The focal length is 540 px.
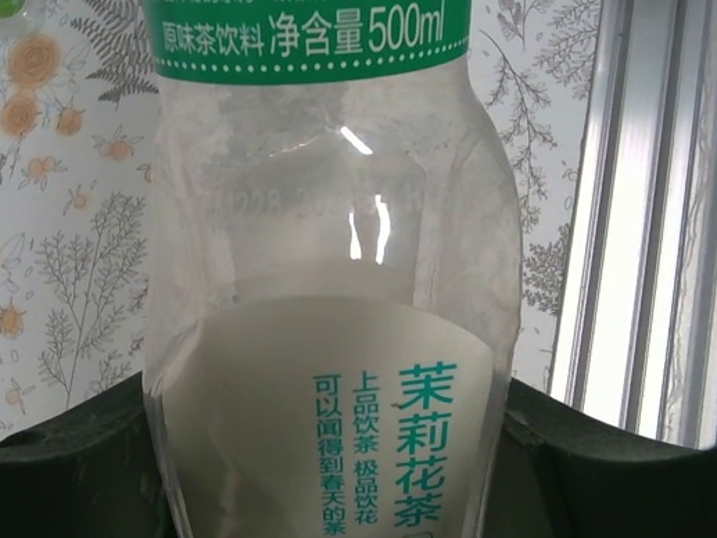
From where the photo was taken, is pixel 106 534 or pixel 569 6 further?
pixel 569 6

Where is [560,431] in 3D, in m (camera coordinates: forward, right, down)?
(0.080, 0.029, 0.023)

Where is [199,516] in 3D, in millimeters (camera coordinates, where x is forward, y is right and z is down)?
(85, -26, 40)

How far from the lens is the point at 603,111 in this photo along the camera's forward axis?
0.332m

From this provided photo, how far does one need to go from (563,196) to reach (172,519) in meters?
0.294

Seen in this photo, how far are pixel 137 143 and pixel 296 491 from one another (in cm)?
32.8

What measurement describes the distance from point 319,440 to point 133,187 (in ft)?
1.044

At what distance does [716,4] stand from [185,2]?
38.0 cm

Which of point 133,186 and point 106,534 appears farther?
point 133,186

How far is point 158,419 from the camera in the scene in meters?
0.084

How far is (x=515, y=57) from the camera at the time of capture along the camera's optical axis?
341 millimetres

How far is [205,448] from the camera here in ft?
0.254

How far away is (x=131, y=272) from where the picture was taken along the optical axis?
0.338m

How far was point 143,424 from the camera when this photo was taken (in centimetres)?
8.1

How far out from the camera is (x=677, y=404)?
305 mm

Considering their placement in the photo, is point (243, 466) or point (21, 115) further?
point (21, 115)

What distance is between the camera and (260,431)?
2.86 inches

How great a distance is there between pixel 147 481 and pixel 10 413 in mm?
320

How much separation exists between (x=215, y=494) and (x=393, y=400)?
0.108 feet

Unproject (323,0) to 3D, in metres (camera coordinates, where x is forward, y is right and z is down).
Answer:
(0.060, -0.004, -0.030)

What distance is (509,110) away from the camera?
33.6cm
